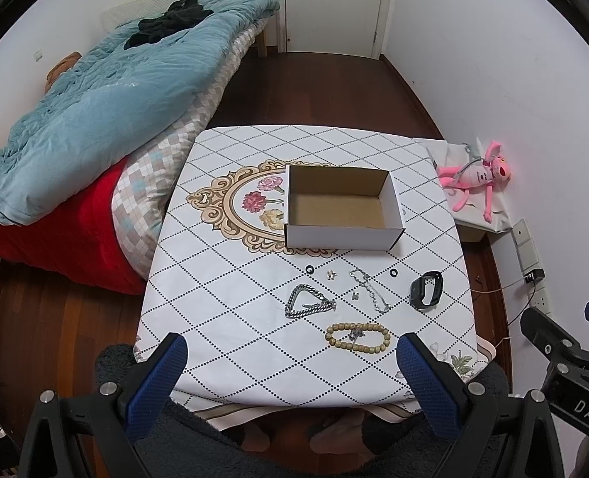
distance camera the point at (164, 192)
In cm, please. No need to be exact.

roughly 51 centimeters

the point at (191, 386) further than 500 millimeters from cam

no

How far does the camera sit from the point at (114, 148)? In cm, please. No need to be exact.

roughly 41 centimeters

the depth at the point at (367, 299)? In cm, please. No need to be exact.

roughly 37 centimeters

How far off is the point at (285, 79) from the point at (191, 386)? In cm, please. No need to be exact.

roughly 185 centimeters

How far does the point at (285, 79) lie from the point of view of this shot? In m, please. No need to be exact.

roughly 1.56 meters

